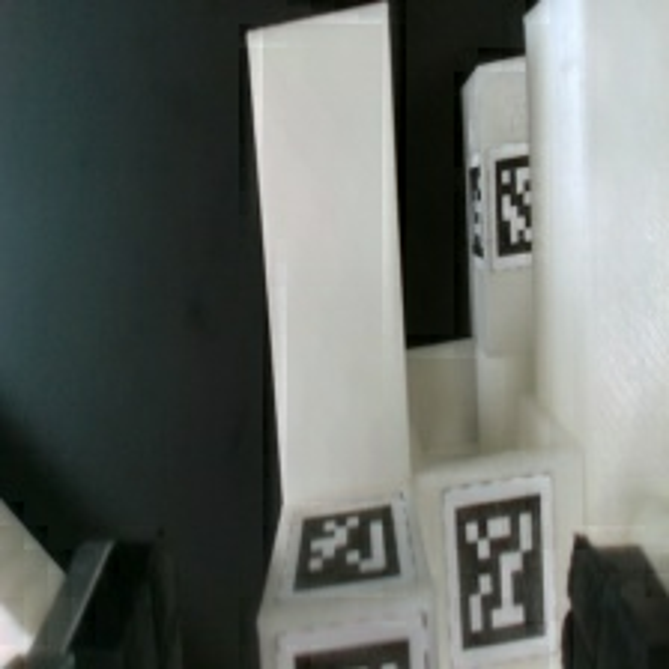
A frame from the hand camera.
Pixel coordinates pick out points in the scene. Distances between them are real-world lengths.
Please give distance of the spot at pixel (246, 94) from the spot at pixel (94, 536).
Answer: The real-world distance between the spot at pixel (246, 94) and the spot at pixel (94, 536) is approximately 13.4 centimetres.
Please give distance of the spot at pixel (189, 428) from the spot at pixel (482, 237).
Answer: The real-world distance between the spot at pixel (189, 428) and the spot at pixel (482, 237) is approximately 13.6 centimetres.
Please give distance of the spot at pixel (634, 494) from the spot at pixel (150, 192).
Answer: The real-world distance between the spot at pixel (634, 494) and the spot at pixel (150, 192) is approximately 18.8 centimetres.
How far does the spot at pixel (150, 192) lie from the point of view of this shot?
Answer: From the lens, the spot at pixel (150, 192) is about 20.7 centimetres away.
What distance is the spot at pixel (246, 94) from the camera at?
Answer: The camera's distance to the spot at pixel (246, 94) comes out to 20.3 centimetres.
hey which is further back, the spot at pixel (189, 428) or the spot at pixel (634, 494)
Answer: Between the spot at pixel (189, 428) and the spot at pixel (634, 494), the more distant from the lens is the spot at pixel (189, 428).
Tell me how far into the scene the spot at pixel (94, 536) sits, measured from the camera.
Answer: The spot at pixel (94, 536) sits 21.9 centimetres from the camera.
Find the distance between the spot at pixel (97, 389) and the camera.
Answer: The spot at pixel (97, 389) has a depth from the camera of 21.4 centimetres.
